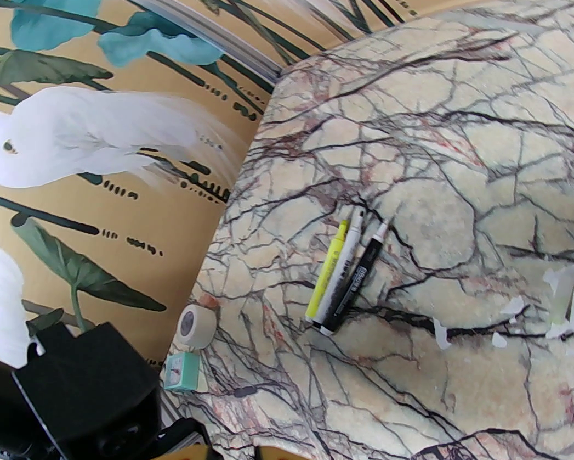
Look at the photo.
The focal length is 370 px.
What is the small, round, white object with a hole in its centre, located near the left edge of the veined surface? A roll of white tape
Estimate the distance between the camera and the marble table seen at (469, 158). about 13.2 in
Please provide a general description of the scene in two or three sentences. Three pens, one yellow, one white and one black, lie side by side on a cream surface with dark, marble-like veins. A white roll and a small teal item rest near the left edge of the surface, close to a black piece of equipment. Beyond that edge is a tan decorative background with white birds and green leaves.
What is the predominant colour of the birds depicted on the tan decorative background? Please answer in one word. White
